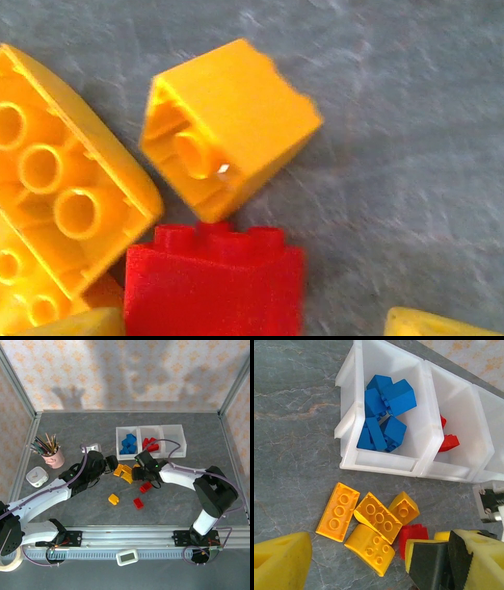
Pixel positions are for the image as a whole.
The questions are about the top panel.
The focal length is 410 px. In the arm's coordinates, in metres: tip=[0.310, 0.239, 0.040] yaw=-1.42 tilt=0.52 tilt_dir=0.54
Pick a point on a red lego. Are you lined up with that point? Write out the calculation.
Red lego: at (209, 329)
Going straight down, the gripper lands at: (256, 327)
Error right in the picture ~ -0.008 m
Error up in the picture ~ 0.003 m
Picture right, in the arm's axes = (cos(yaw), sin(yaw)) = (cos(-1.42), sin(-1.42)) = (0.150, -0.989)
Picture up, in the arm's axes = (-sin(yaw), cos(yaw)) = (0.989, 0.150)
Move = error right * picture right + error up * picture up = -0.008 * (0.150, -0.989) + 0.003 * (0.989, 0.150) = (0.002, 0.008) m
New position = tip + move = (0.310, 0.239) + (0.002, 0.008) = (0.312, 0.247) m
Length of the move = sqrt(0.002**2 + 0.008**2) = 0.008 m
Lined up (within 0.02 m)? 0.008 < 0.02, so yes
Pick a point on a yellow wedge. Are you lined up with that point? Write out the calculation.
Yellow wedge: at (230, 126)
Going straight down, the gripper lands at: (256, 327)
Error right in the picture ~ -0.006 m
Error up in the picture ~ 0.046 m
Picture right, in the arm's axes = (cos(yaw), sin(yaw)) = (cos(-1.42), sin(-1.42)) = (0.150, -0.989)
Picture up, in the arm's axes = (-sin(yaw), cos(yaw)) = (0.989, 0.150)
Move = error right * picture right + error up * picture up = -0.006 * (0.150, -0.989) + 0.046 * (0.989, 0.150) = (0.045, 0.013) m
New position = tip + move = (0.310, 0.239) + (0.045, 0.013) = (0.355, 0.252) m
Length of the move = sqrt(0.045**2 + 0.013**2) = 0.047 m
Lined up (within 0.02 m)? 0.047 >= 0.02, so no
